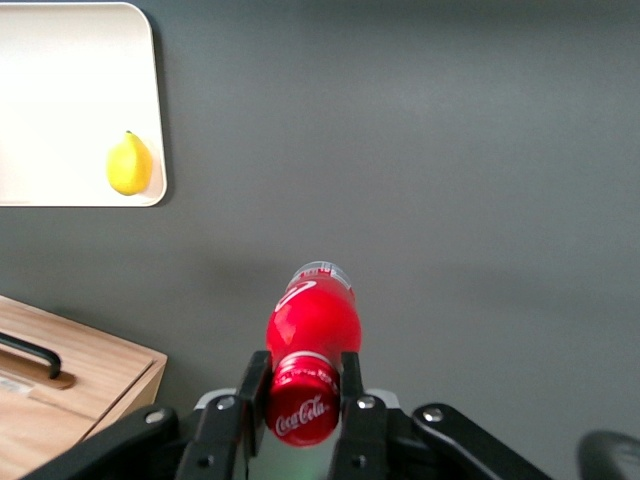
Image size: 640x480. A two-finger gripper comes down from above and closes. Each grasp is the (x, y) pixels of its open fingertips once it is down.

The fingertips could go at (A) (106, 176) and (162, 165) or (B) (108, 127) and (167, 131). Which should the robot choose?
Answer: A

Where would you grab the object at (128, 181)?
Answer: [[102, 157], [165, 174]]

